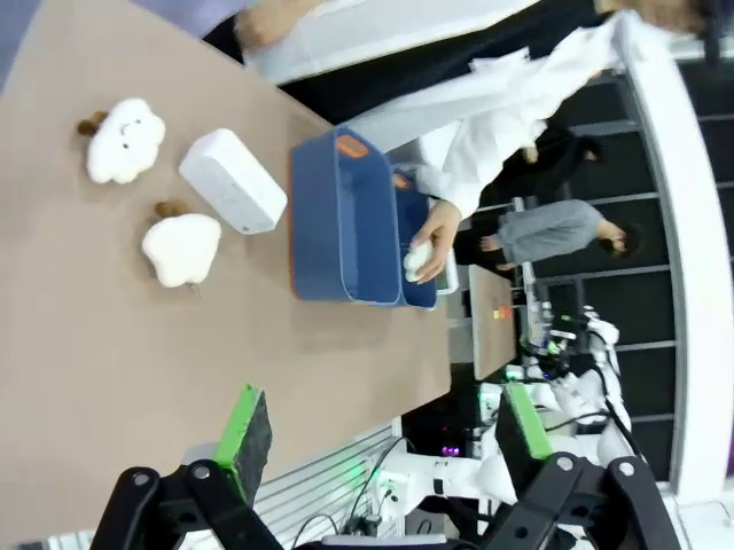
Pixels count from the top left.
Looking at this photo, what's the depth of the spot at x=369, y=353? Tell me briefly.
It's roughly 796 mm from the lens.
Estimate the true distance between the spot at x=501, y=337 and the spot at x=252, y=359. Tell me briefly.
It's about 2248 mm.
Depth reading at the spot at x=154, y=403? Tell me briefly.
It's roughly 383 mm from the lens.
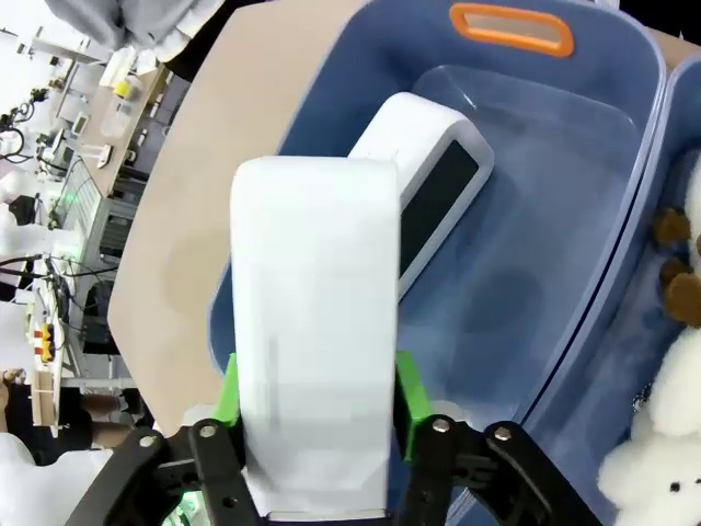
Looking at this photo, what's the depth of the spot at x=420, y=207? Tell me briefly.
It's roughly 214 mm from the lens.
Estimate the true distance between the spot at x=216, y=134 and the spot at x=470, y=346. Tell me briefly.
It's about 411 mm.
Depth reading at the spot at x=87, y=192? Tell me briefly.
It's roughly 1433 mm from the lens.
